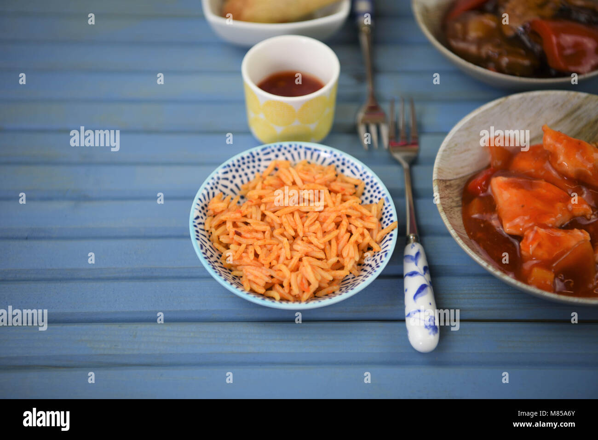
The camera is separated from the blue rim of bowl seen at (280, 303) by 38 cm.
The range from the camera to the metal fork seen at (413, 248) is 41 cm.
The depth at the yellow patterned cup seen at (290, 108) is 44 cm.
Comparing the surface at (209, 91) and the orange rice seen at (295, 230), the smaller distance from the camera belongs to the orange rice seen at (295, 230).
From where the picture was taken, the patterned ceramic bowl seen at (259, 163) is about 44 cm away.
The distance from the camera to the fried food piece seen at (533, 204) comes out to 39 cm.
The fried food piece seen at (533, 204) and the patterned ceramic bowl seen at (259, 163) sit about 16 cm from each other.
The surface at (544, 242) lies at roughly 38 cm from the camera.
